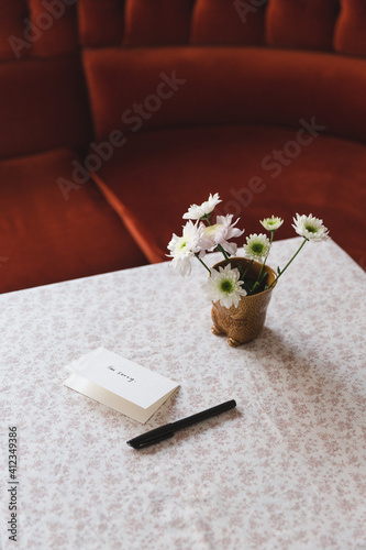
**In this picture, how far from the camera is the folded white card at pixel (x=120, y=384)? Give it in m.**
about 0.976 m

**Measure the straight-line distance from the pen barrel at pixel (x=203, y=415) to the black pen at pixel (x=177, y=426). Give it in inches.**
about 1.3 in

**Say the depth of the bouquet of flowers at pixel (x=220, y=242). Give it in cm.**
about 95.3 cm

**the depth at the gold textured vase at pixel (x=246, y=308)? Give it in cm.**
about 99.3 cm

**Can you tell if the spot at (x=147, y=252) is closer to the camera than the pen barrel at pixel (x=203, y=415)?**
no

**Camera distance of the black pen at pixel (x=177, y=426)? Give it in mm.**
about 927 mm

